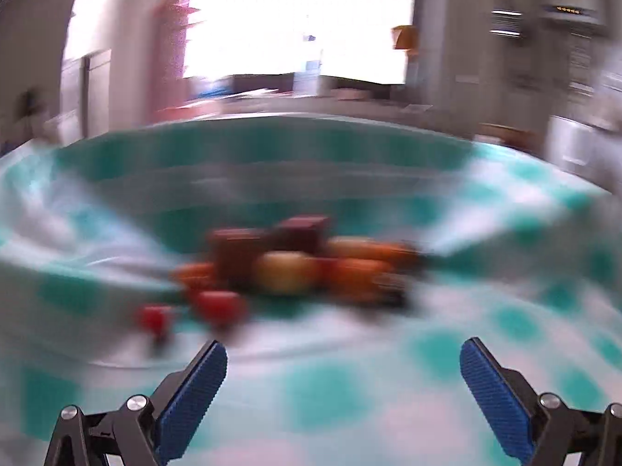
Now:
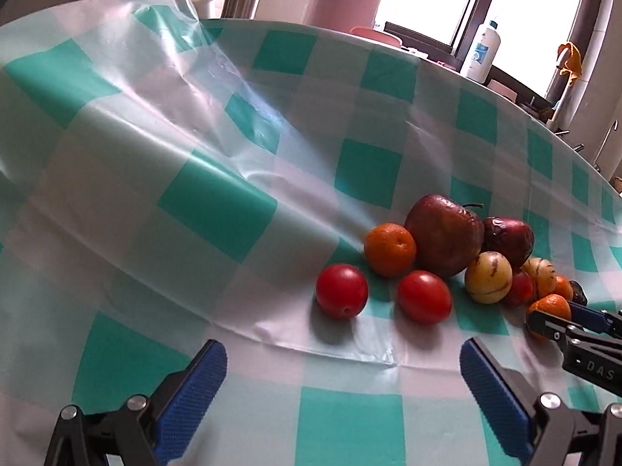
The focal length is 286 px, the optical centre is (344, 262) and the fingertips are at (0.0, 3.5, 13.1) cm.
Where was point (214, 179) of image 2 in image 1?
[61, 277]
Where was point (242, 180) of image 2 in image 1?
[85, 272]
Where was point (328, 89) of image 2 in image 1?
[140, 180]
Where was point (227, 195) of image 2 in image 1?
[76, 284]
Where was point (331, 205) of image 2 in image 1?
[154, 265]
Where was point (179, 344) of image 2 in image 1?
[72, 377]
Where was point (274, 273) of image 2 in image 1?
[116, 323]
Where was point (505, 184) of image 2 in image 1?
[311, 188]
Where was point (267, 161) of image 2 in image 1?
[105, 250]
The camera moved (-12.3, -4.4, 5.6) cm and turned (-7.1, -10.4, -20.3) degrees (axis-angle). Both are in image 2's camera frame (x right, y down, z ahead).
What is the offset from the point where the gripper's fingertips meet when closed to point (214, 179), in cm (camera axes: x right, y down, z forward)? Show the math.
In image 1: (61, 277)
Lens distortion: too large to triangulate
Depth by eye: about 12.2 cm
Right of the camera: about -6.1 cm
Down from the camera: about -3.9 cm
Offset = (right, down, depth) - fingertips = (-6.1, -3.9, 12.2) - (0.0, 3.5, 13.1) = (-6.1, -7.4, -0.9) cm
Would the fingertips close on that exact spot? no
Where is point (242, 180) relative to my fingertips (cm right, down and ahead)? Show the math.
In image 1: (85, 272)
Lens distortion: too large to triangulate
Depth by eye: about 14.1 cm
Right of the camera: about -5.4 cm
Down from the camera: about -4.3 cm
Offset = (right, down, depth) - fingertips = (-5.4, -4.3, 14.1) - (0.0, 3.5, 13.1) = (-5.4, -7.8, 1.0) cm
Would the fingertips close on that exact spot? no
